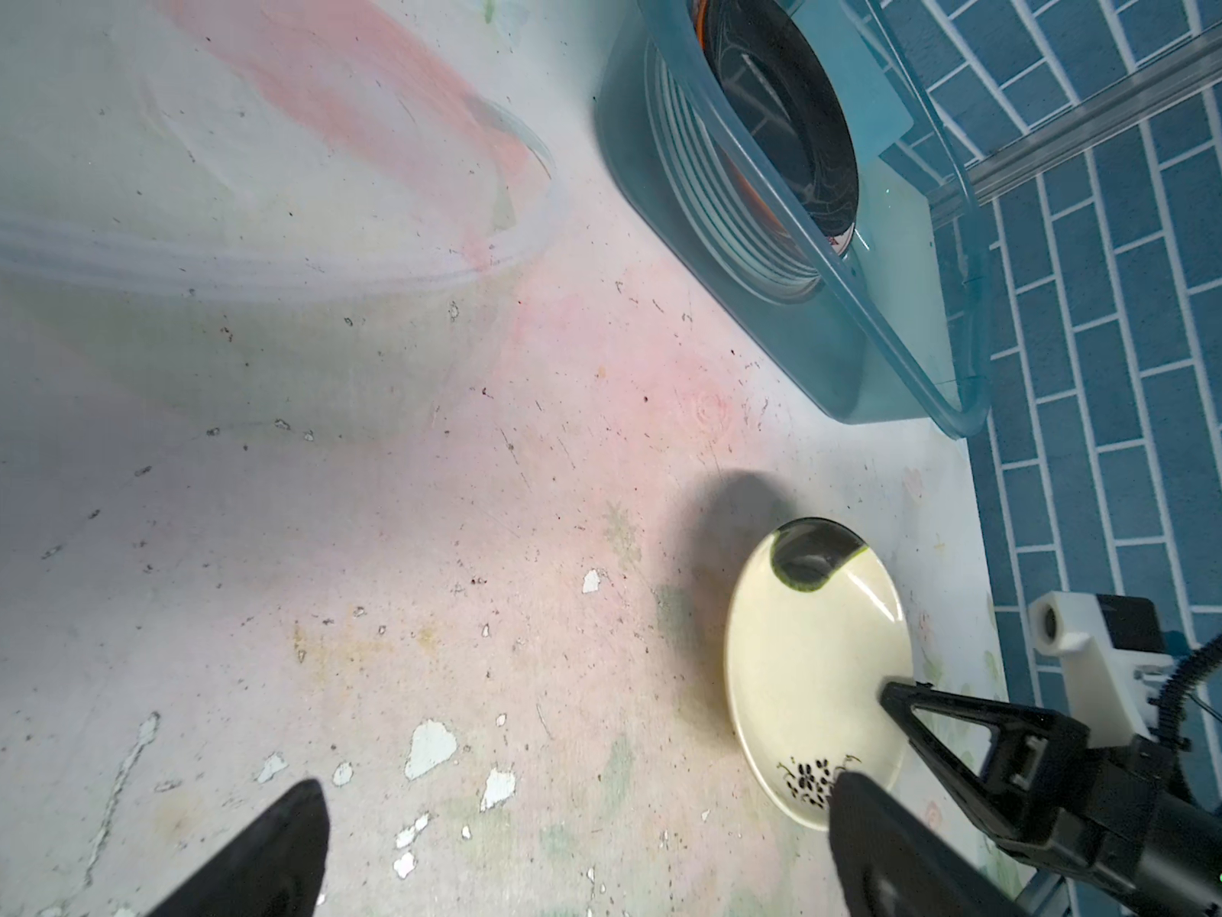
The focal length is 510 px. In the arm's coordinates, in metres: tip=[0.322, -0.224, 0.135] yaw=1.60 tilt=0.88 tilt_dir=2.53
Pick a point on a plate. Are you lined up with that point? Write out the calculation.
Plate: at (807, 659)
Spot straight below the gripper: (375, 708)
Gap right in the picture ≈ 0.240 m
Gap up in the picture ≈ 0.005 m
Picture right, in the arm's axes = (cos(yaw), sin(yaw)) = (cos(1.60), sin(1.60)) = (-0.029, 1.000)
Picture up, in the arm's axes = (-sin(yaw), cos(yaw)) = (-1.000, -0.029)
Move = gap right × picture right + gap up × picture up = 0.240 × (-0.029, 1.000) + 0.005 × (-1.000, -0.029) = (-0.012, 0.240) m
New position = tip + move = (0.322, -0.224) + (-0.012, 0.240) = (0.310, 0.016) m
Distance to move = √((-0.012)² + 0.240²) = 0.240 m
Lined up (within 0.02 m)? 0.240 ≥ 0.02, so no
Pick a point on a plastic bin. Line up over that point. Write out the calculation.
Plastic bin: at (887, 341)
Spot straight below the gripper: (375, 708)
Gap right in the picture ≈ 0.248 m
Gap up in the picture ≈ 0.174 m
Picture right, in the arm's axes = (cos(yaw), sin(yaw)) = (cos(1.60), sin(1.60)) = (-0.029, 1.000)
Picture up, in the arm's axes = (-sin(yaw), cos(yaw)) = (-1.000, -0.029)
Move = gap right × picture right + gap up × picture up = 0.248 × (-0.029, 1.000) + 0.174 × (-1.000, -0.029) = (-0.181, 0.243) m
New position = tip + move = (0.322, -0.224) + (-0.181, 0.243) = (0.141, 0.019) m
Distance to move = √((-0.181)² + 0.243²) = 0.303 m
Lined up before moving (within 0.02 m)? 0.303 ≥ 0.02, so no
